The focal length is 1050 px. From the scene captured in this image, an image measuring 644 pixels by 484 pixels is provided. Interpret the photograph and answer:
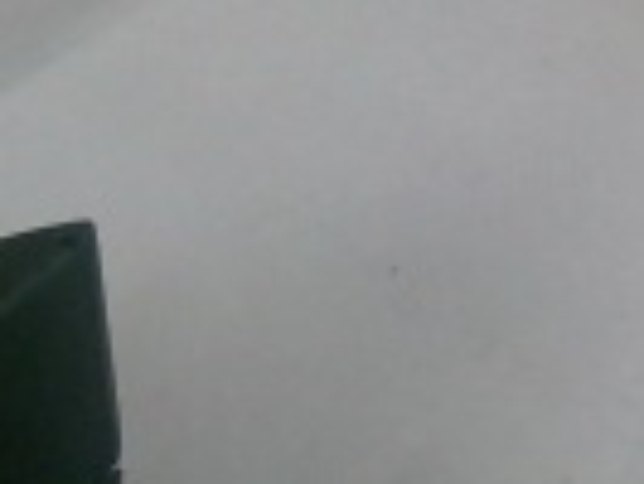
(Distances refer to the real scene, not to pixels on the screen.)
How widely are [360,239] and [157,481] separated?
4.4cm

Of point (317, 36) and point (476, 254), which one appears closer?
point (476, 254)

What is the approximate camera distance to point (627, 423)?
0.446ft

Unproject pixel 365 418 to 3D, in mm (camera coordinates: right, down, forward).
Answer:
(6, 23, 139)

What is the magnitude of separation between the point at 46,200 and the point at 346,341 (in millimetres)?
50

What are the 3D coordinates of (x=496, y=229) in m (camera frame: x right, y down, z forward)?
(0.027, -0.002, 0.156)

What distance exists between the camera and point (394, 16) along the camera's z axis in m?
0.185

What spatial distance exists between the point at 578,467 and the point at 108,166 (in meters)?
0.083

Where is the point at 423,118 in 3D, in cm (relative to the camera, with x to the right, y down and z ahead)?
(1.7, -2.0, 17.0)

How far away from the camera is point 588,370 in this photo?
14.1cm

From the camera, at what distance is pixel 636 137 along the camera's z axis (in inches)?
6.54

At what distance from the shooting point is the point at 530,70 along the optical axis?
176 mm

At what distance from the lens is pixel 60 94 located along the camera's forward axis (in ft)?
0.574

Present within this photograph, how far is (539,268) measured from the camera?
151 millimetres

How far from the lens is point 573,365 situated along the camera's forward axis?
0.142 metres

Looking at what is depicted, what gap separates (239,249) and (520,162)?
4.6cm

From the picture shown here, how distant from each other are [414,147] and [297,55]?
0.092 feet

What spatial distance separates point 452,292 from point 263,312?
0.026 metres

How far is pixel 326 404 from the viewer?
0.460 feet
